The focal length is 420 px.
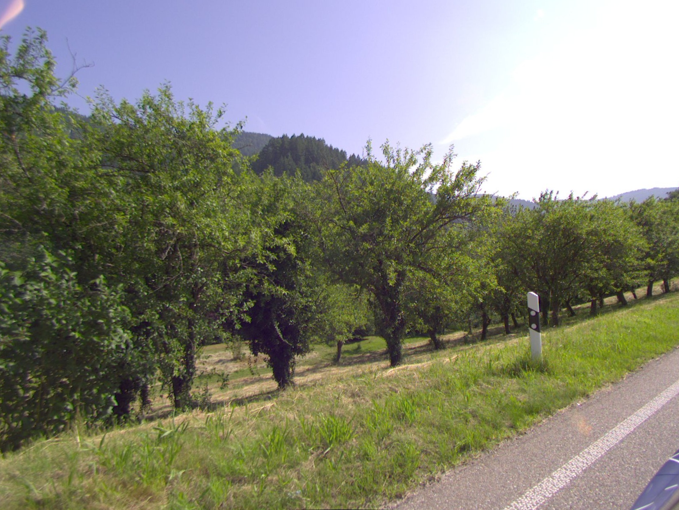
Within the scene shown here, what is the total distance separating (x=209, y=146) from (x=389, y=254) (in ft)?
14.3

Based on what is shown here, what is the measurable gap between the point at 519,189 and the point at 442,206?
67.9 inches

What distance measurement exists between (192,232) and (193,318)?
159 cm

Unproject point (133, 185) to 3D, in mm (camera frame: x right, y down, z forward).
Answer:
(-3742, -1224, 7691)

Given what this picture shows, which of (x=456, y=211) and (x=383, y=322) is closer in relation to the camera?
(x=456, y=211)

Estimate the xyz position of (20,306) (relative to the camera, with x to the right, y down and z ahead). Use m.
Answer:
(-4.15, 0.65, 5.55)

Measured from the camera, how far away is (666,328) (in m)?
8.28

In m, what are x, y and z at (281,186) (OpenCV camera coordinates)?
(-1.69, -1.92, 12.35)

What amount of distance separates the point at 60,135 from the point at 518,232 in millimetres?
15916

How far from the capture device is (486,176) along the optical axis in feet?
30.9

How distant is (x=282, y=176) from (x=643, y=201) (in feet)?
73.5

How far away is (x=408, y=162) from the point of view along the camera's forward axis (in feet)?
32.1

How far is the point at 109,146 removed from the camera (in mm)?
7235

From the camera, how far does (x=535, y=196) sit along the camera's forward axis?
52.1ft

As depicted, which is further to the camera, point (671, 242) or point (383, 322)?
point (671, 242)

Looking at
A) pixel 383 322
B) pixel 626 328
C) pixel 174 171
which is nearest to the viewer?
pixel 174 171

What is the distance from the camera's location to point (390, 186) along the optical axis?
9996mm

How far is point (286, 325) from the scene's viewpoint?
14.2 meters

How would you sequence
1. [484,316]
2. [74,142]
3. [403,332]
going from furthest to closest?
[403,332] → [484,316] → [74,142]

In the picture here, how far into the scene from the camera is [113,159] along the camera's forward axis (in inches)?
312

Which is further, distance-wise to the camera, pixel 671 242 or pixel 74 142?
pixel 671 242

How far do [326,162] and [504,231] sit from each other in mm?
9934

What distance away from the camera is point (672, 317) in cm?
1010
